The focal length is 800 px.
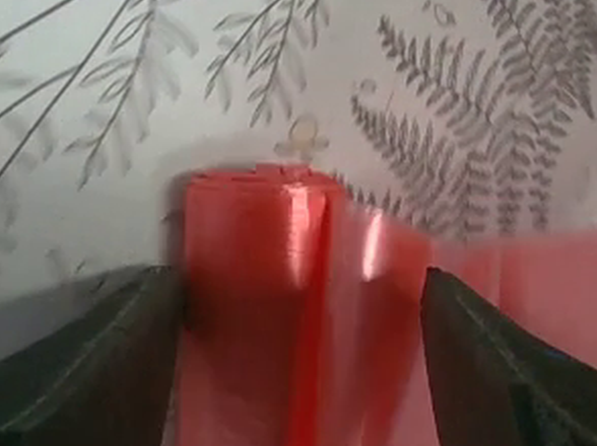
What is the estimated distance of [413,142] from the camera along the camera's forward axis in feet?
0.653

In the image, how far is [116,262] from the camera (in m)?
0.146

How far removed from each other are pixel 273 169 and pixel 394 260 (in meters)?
0.032

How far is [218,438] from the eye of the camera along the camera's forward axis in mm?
157

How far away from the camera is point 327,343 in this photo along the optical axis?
0.501ft

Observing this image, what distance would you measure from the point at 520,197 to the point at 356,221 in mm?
102

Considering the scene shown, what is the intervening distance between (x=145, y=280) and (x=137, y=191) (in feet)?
0.062

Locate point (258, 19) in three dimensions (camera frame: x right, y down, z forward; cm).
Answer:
(-0.8, -4.1, 15.7)

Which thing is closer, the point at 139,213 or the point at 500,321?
the point at 500,321

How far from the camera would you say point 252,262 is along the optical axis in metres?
0.146

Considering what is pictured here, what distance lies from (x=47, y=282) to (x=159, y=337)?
2.3 centimetres

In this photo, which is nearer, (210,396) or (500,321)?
(500,321)

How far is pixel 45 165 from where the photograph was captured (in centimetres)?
13.3

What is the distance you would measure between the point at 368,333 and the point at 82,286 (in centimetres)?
5.8

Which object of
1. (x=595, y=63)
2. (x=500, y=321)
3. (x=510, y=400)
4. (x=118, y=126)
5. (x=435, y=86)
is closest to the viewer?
(x=510, y=400)

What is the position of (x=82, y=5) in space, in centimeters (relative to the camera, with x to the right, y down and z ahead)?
(-3.6, -3.6, 13.1)

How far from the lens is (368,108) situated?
0.185 meters

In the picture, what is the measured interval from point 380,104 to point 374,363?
6.1cm

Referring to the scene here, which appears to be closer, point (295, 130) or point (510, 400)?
point (510, 400)

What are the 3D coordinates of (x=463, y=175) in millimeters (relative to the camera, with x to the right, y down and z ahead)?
(45, -13, 218)

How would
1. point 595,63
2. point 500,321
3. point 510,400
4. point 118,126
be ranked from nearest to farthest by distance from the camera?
point 510,400 < point 500,321 < point 118,126 < point 595,63

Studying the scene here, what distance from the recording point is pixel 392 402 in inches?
6.89

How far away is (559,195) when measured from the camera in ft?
0.843
